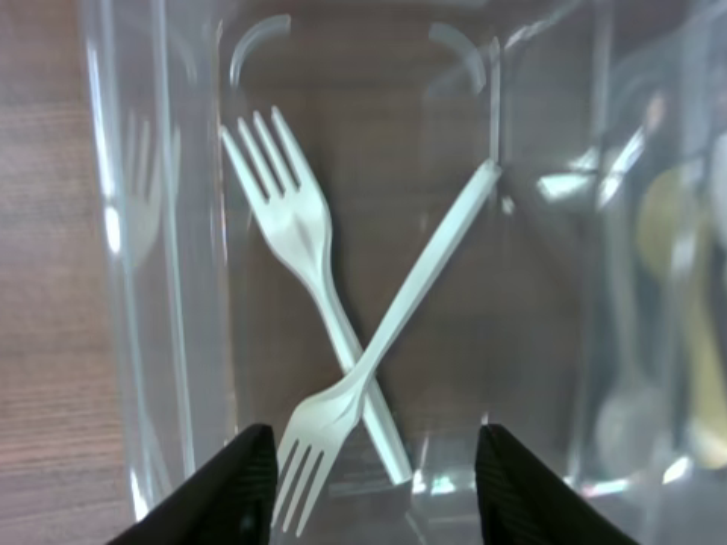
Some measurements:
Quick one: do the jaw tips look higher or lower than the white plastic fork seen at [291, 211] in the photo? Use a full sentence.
In the photo, the jaw tips appear lower than the white plastic fork seen at [291, 211].
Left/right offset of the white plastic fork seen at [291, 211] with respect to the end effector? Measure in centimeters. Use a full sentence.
The lateral move that lines the hand up with the white plastic fork seen at [291, 211] is 3.6 cm left.
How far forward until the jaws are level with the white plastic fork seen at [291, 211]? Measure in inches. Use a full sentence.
The fingertips would come level with the white plastic fork seen at [291, 211] after a forward move of 4.6 in.
